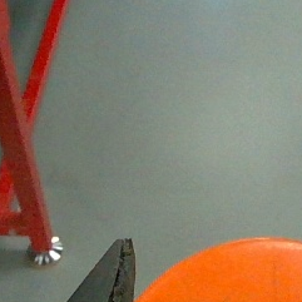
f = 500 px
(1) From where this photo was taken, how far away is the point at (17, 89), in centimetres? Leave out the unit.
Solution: 80.4
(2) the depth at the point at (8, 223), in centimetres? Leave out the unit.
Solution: 112.0
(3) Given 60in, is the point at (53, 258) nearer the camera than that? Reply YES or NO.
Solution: YES
